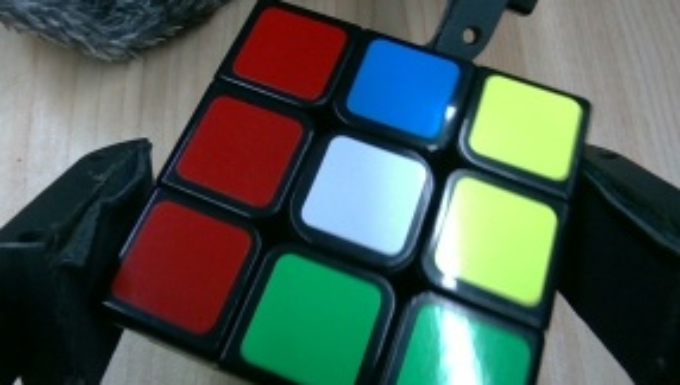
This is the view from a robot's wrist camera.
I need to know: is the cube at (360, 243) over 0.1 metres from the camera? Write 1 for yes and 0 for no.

0

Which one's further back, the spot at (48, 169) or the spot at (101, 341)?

the spot at (48, 169)

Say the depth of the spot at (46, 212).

approximately 0.062 metres

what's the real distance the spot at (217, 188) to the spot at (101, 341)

approximately 0.027 metres

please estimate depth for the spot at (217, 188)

approximately 0.065 metres

